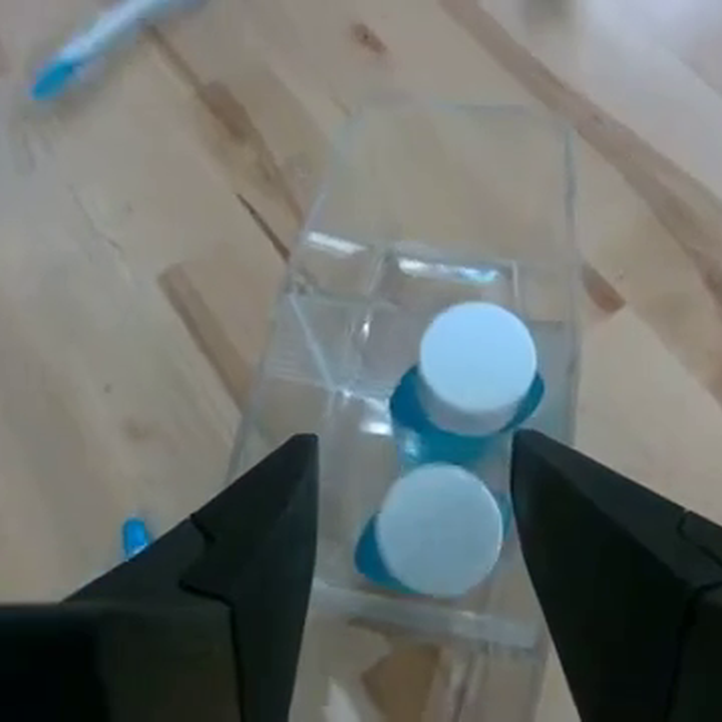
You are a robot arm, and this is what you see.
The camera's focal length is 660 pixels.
[request] In top-left-origin pixel coordinates, would checking whether the y of the white cap @ 438,528 exceeds the y of the toothbrush @ 91,51 return true?
[reply] yes
[request] For a viewer looking at a mirror reflection of this photo, which item sits on the right-hand side, the white cap @ 438,528 or the toothbrush @ 91,51?
[reply] the toothbrush
[request] If the toothbrush @ 91,51 were knocked straight sideways toward the closer of the photo's left and right edges, which edge would it head for, right or left?
[reply] left
